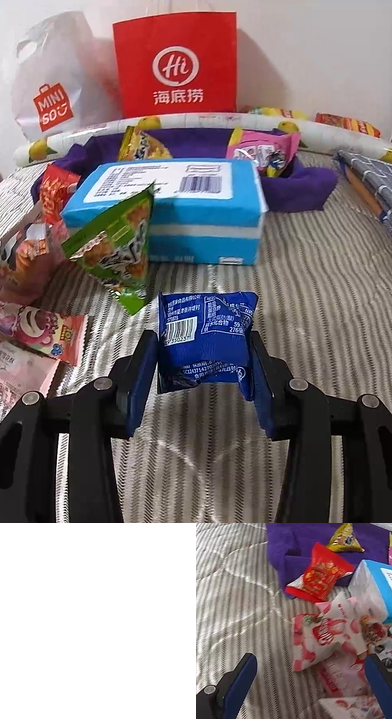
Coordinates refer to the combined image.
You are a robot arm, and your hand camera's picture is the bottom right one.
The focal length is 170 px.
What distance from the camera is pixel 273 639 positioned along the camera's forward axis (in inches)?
6.89

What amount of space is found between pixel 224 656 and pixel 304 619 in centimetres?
9.2

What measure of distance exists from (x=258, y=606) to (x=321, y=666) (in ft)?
0.33

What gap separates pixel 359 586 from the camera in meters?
0.20

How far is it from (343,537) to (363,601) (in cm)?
13.1

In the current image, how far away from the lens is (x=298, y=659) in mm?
162

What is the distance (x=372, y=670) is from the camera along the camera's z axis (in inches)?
3.68

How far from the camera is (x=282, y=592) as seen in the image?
21.1cm

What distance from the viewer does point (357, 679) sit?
130mm

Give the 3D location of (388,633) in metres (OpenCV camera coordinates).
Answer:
(0.084, 0.013, 0.133)

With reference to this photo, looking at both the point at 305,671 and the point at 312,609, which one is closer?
the point at 305,671

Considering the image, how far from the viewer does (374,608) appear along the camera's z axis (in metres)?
0.17

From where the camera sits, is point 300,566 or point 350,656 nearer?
point 350,656

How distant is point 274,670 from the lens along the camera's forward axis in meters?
0.16

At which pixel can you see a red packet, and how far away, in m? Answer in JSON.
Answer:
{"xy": [322, 575], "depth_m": 0.179}

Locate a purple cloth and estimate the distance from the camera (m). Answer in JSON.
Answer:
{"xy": [303, 531], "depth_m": 0.295}

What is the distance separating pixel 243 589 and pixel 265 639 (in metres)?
0.07

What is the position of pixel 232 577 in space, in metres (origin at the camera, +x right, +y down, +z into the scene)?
(-0.084, -0.057, 0.209)

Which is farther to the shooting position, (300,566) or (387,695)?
(300,566)
